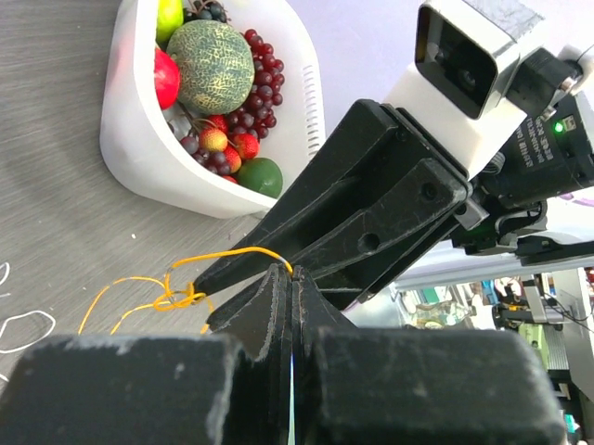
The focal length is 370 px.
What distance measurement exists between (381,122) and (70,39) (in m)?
0.434

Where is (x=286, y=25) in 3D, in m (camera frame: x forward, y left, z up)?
(0.561, 0.018, 0.309)

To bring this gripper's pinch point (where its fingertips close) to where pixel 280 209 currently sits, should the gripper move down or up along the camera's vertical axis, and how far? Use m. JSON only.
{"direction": "up", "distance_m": 0.025}

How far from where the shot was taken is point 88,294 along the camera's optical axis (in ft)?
1.223

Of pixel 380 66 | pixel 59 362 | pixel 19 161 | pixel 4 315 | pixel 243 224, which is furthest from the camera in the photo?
pixel 380 66

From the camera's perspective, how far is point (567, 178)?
0.621 ft

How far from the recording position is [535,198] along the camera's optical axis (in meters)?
0.206

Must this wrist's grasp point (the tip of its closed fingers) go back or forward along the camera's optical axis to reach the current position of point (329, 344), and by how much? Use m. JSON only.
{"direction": "back", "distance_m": 0.114}

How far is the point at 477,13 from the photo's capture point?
0.128m

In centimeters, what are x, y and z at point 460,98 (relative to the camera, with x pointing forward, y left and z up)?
(15.5, -7.0, 5.4)

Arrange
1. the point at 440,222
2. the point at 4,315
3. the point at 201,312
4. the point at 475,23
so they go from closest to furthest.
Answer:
the point at 475,23
the point at 440,222
the point at 4,315
the point at 201,312

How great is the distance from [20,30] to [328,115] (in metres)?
0.590

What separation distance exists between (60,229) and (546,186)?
1.357 feet

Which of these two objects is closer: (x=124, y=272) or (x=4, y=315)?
(x=4, y=315)

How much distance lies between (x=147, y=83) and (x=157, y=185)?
0.121 meters

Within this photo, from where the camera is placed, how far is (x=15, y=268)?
1.077 ft

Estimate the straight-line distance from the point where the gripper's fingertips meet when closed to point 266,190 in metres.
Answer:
0.352

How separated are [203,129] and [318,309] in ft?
1.391

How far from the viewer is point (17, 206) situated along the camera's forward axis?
1.118 feet

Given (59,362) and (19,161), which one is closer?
(59,362)

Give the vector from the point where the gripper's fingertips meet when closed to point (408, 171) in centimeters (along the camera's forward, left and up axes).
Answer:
(1.7, -5.4, 4.2)

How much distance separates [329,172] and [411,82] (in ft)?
0.189

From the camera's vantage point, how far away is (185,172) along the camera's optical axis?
34.6cm

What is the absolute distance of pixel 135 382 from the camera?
0.031 metres

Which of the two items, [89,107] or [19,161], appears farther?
[89,107]

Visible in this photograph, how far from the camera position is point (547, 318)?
95.4 centimetres

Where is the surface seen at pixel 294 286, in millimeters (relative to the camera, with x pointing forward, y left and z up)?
(112, 1, -19)
